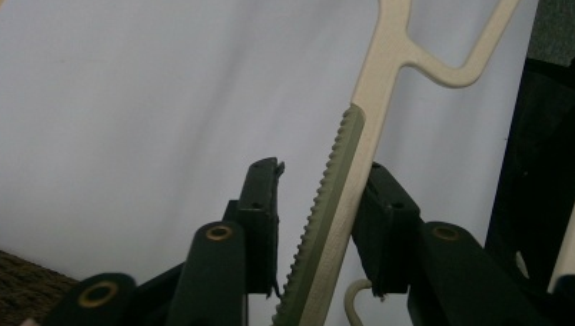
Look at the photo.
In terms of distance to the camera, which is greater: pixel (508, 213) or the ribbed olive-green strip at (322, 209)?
pixel (508, 213)
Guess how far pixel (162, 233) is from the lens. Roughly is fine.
0.25 meters
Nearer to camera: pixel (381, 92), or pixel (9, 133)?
pixel (381, 92)
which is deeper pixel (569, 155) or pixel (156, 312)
pixel (569, 155)
